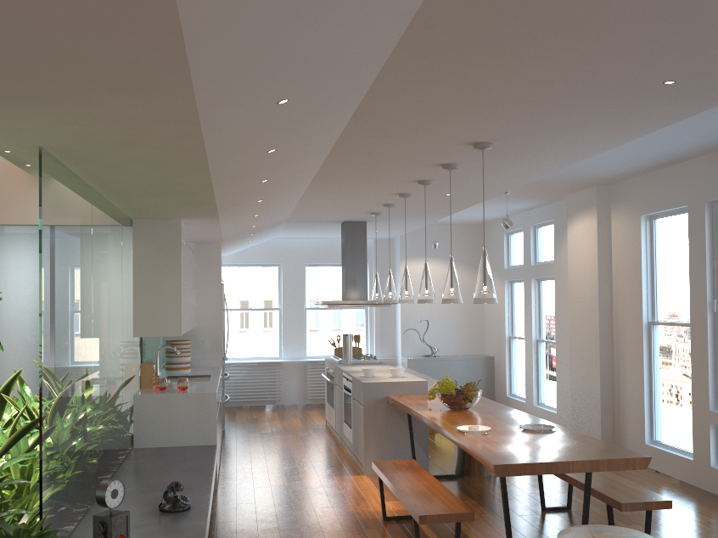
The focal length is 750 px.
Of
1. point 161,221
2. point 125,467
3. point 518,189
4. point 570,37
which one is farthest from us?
point 518,189

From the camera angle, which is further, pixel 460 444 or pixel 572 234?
pixel 572 234

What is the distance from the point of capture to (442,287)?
447 inches

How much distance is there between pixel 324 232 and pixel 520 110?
6.69 meters

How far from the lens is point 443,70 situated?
319 centimetres

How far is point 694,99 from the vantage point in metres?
3.68

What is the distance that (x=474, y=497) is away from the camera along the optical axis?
5.90 metres

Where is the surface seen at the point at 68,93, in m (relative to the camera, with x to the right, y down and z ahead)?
(-0.98, -0.59, 2.55)

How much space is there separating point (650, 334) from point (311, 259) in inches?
229

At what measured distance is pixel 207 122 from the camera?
3009mm

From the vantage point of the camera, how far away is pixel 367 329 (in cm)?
1177

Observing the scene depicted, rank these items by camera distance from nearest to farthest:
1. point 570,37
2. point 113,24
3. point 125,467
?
point 113,24
point 570,37
point 125,467

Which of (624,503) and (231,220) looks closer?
(624,503)

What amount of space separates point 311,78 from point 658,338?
512 cm

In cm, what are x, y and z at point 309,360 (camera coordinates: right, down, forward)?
(-75, 138, 1136)

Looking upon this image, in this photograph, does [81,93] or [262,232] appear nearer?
[81,93]

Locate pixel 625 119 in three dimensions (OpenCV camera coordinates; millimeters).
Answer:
(1436, -808, 4070)

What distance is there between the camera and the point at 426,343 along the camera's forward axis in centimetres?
1106

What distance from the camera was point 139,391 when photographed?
6417mm

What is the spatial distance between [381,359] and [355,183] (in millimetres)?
5730

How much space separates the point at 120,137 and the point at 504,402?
27.5 feet

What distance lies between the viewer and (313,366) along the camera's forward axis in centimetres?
1143

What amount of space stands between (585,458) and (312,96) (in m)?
2.38
